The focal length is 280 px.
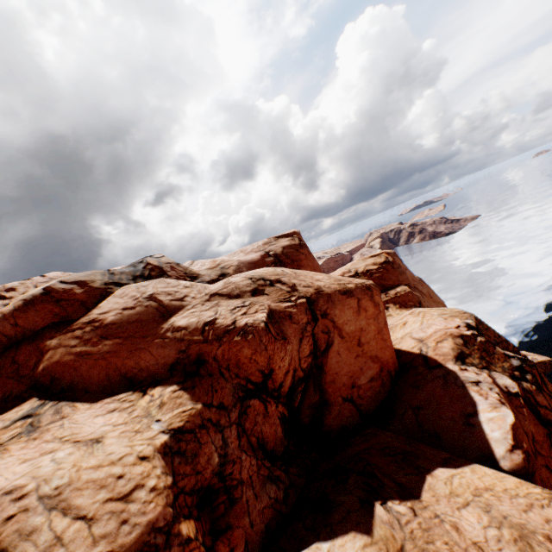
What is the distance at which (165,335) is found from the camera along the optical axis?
15484 mm

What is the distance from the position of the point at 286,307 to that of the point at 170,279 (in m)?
9.53

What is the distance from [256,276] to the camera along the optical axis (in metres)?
20.2

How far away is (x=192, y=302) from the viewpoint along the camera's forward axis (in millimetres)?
18203

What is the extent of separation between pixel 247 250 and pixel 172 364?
1621cm

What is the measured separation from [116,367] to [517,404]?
23193 millimetres

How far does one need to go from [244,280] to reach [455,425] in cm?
1588

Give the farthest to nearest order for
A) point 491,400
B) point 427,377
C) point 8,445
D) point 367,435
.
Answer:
point 427,377 > point 491,400 > point 367,435 > point 8,445

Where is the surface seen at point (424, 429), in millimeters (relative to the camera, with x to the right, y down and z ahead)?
(9526, 9802, 17672)

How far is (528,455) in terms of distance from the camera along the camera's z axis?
1364cm

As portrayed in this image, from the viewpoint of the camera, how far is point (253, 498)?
11.3m

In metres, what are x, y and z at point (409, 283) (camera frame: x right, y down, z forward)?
(19.40, 1.07, 40.19)

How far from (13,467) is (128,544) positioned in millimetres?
5079

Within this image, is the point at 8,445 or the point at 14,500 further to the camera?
the point at 8,445

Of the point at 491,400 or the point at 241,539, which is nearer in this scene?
the point at 241,539

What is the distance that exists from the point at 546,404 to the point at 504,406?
453cm

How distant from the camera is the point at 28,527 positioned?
22.4 ft

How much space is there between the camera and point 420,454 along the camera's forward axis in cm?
1377

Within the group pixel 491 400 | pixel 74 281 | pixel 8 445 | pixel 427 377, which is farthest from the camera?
pixel 427 377

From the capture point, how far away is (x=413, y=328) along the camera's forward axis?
24.8m

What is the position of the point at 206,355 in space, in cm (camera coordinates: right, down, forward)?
(-374, 430, 1487)

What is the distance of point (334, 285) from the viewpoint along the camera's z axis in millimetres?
21078

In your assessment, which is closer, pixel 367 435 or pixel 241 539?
pixel 241 539
